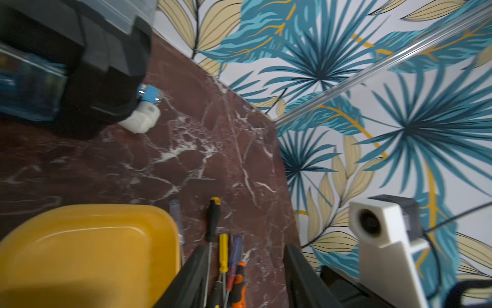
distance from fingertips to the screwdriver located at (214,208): 29.5 cm
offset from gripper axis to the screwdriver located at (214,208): left: 6.8 cm, down: 18.1 cm
